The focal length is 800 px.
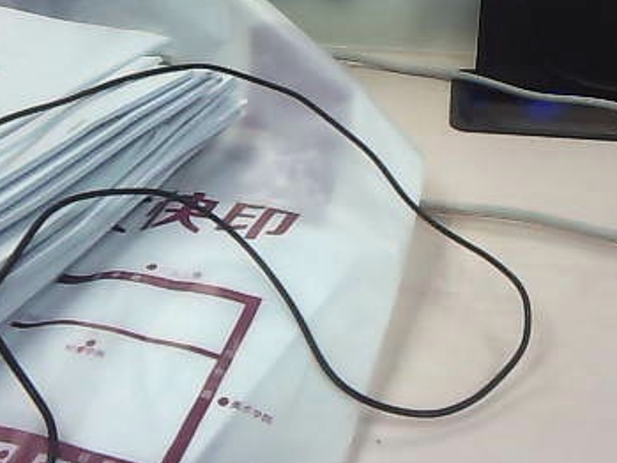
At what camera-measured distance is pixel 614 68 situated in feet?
1.96

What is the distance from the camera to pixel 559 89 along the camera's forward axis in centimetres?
59.9

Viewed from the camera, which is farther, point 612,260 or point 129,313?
point 612,260

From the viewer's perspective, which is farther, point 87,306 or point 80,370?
point 87,306

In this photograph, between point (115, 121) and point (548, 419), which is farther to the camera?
point (115, 121)

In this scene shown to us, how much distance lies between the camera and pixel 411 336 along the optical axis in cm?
36.8

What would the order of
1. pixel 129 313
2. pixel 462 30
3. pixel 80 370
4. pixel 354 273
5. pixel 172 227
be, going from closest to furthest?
pixel 80 370
pixel 129 313
pixel 354 273
pixel 172 227
pixel 462 30

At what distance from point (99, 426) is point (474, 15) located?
19.04 inches

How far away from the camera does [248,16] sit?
498 mm

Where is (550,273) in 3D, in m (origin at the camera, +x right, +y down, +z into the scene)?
(0.123, 0.021, 0.406)

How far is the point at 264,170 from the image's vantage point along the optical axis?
43.7 cm

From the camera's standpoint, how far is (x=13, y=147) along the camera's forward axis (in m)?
0.35

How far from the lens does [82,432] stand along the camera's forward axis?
28.9 centimetres

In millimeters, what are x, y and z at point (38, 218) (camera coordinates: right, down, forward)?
(-101, -5, 308)

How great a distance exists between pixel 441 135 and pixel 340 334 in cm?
24.3

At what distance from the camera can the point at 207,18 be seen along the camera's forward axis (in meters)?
0.50

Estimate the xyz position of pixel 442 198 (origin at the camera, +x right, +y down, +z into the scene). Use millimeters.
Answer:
(80, -19, 471)

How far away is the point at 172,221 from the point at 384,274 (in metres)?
0.11

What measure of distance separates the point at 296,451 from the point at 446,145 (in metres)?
0.28

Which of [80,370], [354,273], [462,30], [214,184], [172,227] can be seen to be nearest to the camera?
[80,370]

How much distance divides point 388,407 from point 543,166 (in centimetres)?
24.0

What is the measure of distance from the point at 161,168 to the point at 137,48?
8.8cm

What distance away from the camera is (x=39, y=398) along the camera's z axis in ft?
0.95
